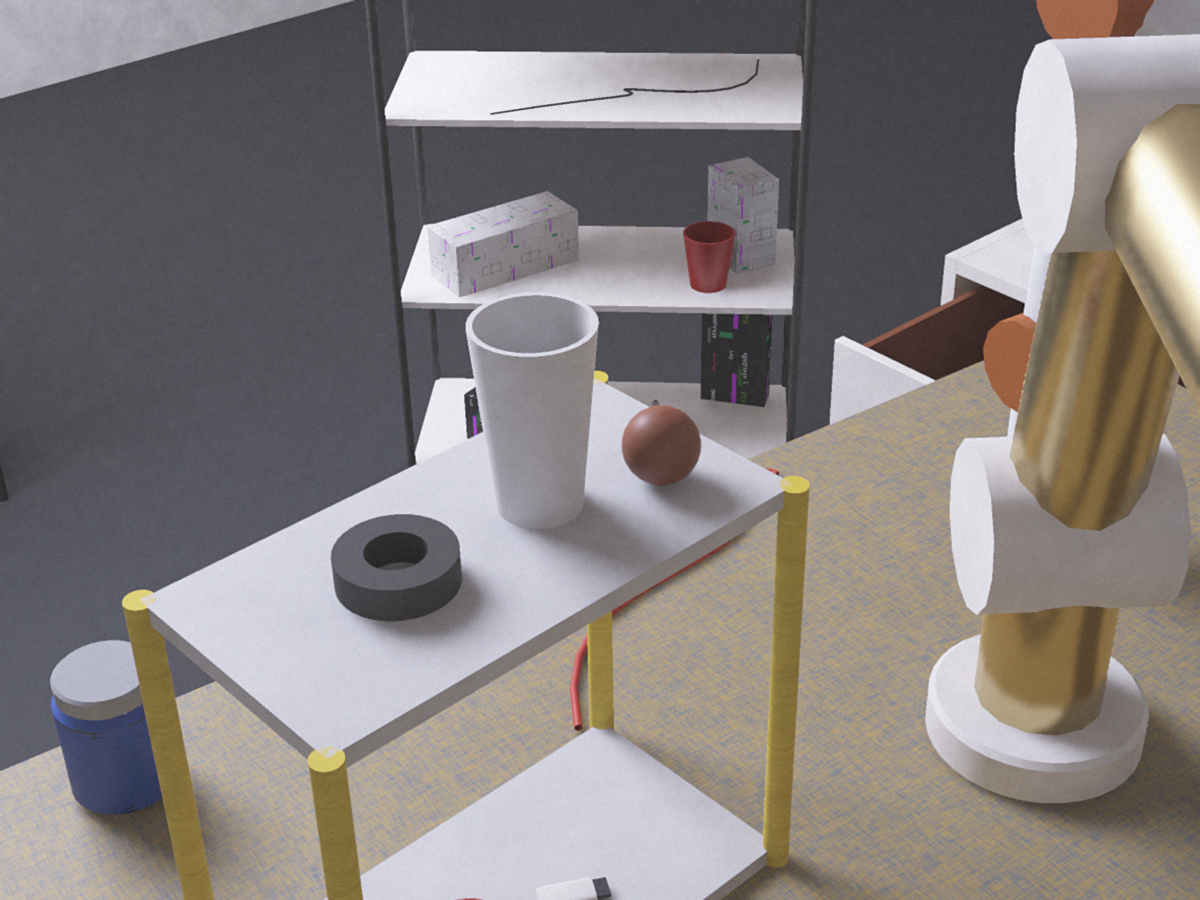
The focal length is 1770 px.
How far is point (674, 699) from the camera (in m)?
1.228
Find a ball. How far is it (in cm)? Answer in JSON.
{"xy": [661, 445], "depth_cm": 92.2}
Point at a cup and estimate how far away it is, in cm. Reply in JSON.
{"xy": [535, 402], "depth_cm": 86.8}
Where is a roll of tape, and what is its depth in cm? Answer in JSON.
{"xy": [401, 585], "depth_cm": 84.8}
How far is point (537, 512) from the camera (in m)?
0.911
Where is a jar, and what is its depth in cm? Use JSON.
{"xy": [104, 729], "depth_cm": 109.8}
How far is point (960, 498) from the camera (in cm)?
112.1
